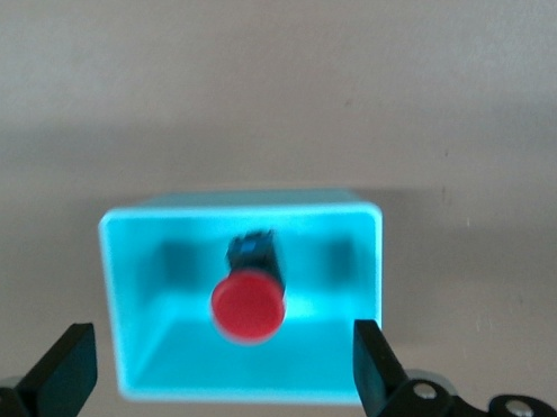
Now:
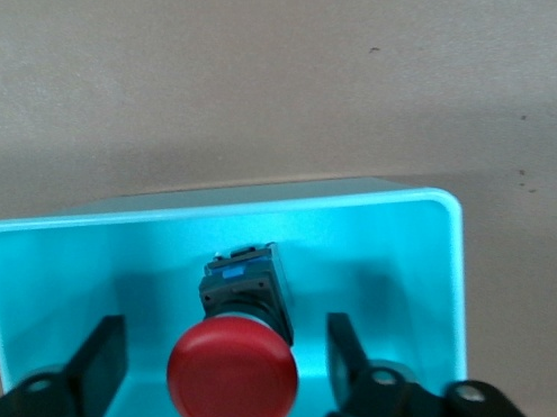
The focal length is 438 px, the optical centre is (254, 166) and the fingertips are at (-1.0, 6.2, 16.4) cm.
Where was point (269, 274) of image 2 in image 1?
[270, 251]
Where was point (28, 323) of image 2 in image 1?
[123, 276]
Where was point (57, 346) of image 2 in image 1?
[136, 291]
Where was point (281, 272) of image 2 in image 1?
[279, 248]
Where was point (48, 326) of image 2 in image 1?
[132, 277]
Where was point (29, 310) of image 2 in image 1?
[123, 268]
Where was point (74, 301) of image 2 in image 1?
[145, 262]
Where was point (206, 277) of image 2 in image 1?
[230, 250]
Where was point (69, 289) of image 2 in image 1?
[142, 254]
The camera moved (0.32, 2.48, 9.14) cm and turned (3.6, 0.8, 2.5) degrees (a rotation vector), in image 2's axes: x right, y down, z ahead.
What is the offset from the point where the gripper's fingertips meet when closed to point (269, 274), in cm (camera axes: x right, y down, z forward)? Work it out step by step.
Match in image 1: (270, 251)
Lens distortion: small
With the camera's turn undone = (270, 251) rotated by (-3.6, -0.8, -2.5) degrees = (268, 279)
Shift in y = 279 - 274 = 5 px, too small to triangulate
Estimated depth ≈ 16.1 cm
Right of the camera = (x - centre x) * depth / focal length = (269 - 254) * 16.1 / 438 = 0.6 cm
Down from the camera = (y - centre y) * depth / focal length = (274 - 166) * 16.1 / 438 = 4.0 cm
From the fingertips = (right, down, depth) - fingertips = (0.6, 4.0, 16.1) - (-1.0, 6.2, 16.4) = (1.6, -2.2, -0.3) cm
Would closing now pinch that exact spot? no
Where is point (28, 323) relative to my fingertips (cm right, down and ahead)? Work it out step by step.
Match in image 1: (123, 276)
Lens distortion: small
With the camera's turn undone = (123, 276) rotated by (-3.6, -0.8, -2.5) degrees = (119, 312)
Shift in x = 119 - 28 = 91 px
Pixels from centre = 119 - 254 = -135 px
Depth = (focal length * move right - pixels from centre * move ahead) / shift = (438 * 0.32 - (-135) * 9.14) / 91 = (140.16 - (-1233.9)) / 91 = 1374.06 / 91 = 15.1 cm
Right of the camera = (x - centre x) * depth / focal length = (28 - 254) * 15.1 / 438 = -7.8 cm
Down from the camera = (y - centre y) * depth / focal length = (323 - 166) * 15.1 / 438 = 5.4 cm
From the fingertips = (right, down, depth) - fingertips = (-7.8, 5.4, 15.1) - (-1.0, 6.2, 16.4) = (-6.8, -0.8, -1.3) cm
Would closing now pinch that exact spot? no
